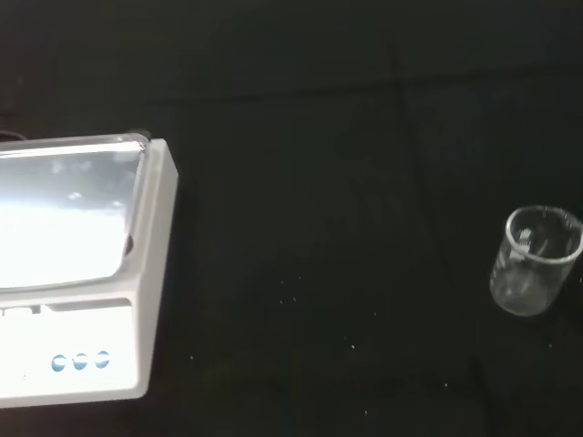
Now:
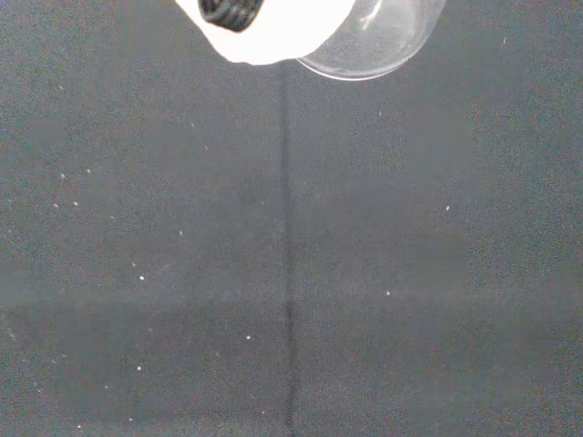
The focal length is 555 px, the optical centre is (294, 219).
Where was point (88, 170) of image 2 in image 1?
[302, 276]
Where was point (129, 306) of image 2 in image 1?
[350, 369]
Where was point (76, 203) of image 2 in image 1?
[297, 299]
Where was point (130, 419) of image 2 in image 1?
out of view
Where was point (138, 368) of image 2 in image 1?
[367, 414]
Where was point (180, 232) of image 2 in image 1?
[377, 314]
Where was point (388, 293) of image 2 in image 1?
[551, 348]
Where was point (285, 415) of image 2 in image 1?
out of view
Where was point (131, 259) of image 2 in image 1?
[345, 335]
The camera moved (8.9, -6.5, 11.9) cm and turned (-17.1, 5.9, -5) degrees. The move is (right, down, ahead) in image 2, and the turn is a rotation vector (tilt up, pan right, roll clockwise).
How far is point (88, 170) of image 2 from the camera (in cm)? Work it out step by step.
In image 1: (302, 276)
Lens distortion: small
Corrected for the turn = (302, 276) rotated by (17.1, -5.9, 5) degrees = (246, 107)
Shift in x = 246 - 88 = 158 px
Pixels from centre = 246 - 294 = -48 px
Depth = (focal length * move right - pixels from centre * move ahead) / shift = (555 * 8.9 - (-48) * 11.9) / 158 = (4939.5 - (-571.2)) / 158 = 5510.7 / 158 = 34.9 cm
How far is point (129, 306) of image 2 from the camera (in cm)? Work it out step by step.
In image 1: (350, 369)
Lens distortion: small
Corrected for the turn = (350, 369) rotated by (17.1, -5.9, 5) degrees = (286, 201)
Shift in x = 286 - 129 = 157 px
Pixels from centre = 286 - 294 = -8 px
Depth = (focal length * move right - pixels from centre * move ahead) / shift = (555 * 8.9 - (-8) * 11.9) / 157 = (4939.5 - (-95.2)) / 157 = 5034.7 / 157 = 32.1 cm
